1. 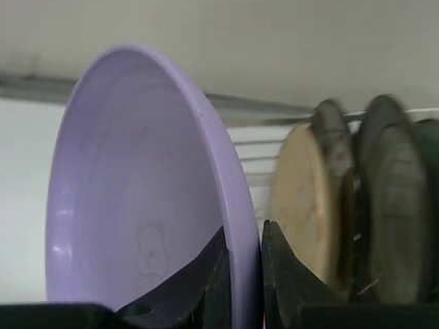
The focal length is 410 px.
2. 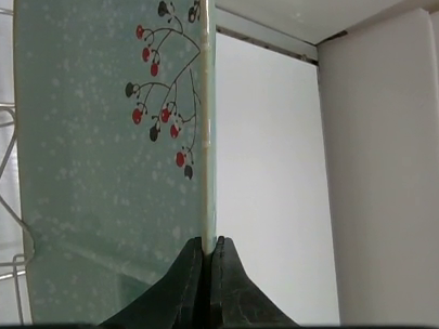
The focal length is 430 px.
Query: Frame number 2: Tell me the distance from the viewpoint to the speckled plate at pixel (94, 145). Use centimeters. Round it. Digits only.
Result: 19
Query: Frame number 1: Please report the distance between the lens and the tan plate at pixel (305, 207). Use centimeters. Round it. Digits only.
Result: 33
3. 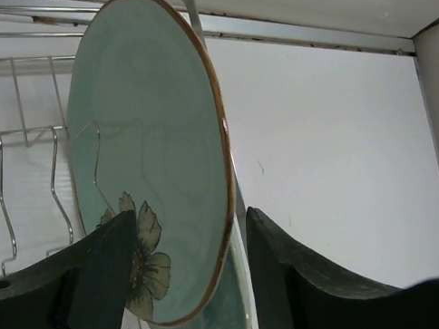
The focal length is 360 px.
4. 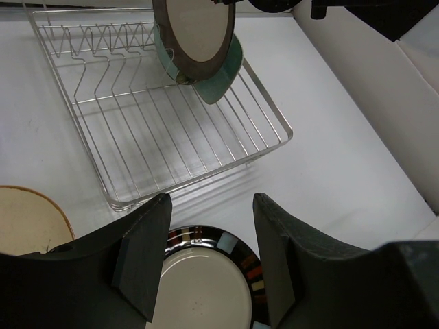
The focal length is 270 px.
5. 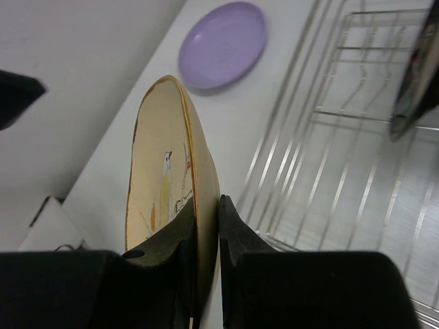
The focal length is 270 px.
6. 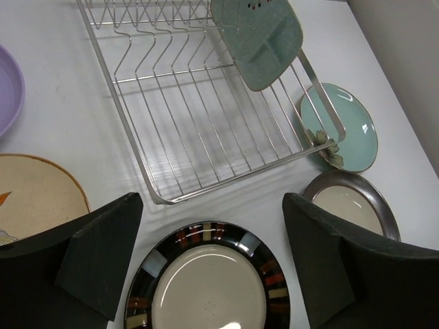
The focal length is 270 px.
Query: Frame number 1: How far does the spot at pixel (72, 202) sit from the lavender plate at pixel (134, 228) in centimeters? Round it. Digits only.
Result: 6
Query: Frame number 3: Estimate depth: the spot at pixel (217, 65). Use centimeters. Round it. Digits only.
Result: 40
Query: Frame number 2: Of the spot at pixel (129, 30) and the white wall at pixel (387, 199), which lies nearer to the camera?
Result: spot at pixel (129, 30)
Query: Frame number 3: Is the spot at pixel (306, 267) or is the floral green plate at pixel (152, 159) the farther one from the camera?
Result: floral green plate at pixel (152, 159)
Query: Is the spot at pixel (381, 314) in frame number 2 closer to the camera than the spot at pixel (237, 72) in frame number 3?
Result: no
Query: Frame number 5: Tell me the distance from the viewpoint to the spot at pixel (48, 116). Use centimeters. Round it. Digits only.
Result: 61
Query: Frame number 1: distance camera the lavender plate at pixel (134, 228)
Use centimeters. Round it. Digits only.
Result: 22
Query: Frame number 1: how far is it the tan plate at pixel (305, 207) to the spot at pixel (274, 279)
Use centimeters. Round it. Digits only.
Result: 25
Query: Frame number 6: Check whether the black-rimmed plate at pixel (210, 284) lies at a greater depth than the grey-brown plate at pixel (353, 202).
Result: no
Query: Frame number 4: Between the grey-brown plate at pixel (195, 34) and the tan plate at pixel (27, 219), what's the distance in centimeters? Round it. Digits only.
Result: 33
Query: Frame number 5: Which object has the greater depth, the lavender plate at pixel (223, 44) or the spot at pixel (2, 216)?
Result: spot at pixel (2, 216)
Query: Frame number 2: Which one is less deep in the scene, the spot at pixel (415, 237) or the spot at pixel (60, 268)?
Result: spot at pixel (60, 268)
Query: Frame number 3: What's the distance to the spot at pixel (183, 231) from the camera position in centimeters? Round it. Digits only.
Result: 19
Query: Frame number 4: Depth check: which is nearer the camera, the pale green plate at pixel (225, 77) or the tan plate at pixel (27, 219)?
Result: tan plate
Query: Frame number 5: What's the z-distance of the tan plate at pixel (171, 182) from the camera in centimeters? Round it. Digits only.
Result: 20
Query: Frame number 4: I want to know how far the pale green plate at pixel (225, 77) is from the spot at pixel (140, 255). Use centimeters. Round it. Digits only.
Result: 40
